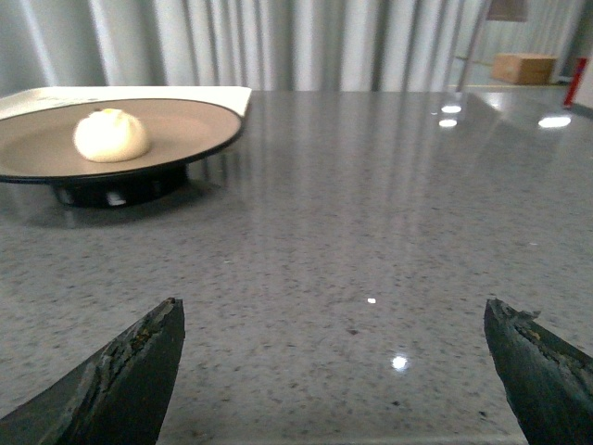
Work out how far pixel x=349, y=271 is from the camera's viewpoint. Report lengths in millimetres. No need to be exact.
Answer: Maybe 217 mm.
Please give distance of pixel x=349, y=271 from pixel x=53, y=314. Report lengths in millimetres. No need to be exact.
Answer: Roughly 154 mm in a straight line.
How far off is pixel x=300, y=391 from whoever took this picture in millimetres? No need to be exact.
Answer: It's about 149 mm away.
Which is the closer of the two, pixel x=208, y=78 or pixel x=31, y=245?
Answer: Closer: pixel x=31, y=245
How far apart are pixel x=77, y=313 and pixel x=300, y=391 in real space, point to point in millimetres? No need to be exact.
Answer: Somewhere around 113 mm.
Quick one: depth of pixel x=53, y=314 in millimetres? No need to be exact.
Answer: The depth is 174 mm.
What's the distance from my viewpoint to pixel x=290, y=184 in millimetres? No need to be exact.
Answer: Its depth is about 313 mm.
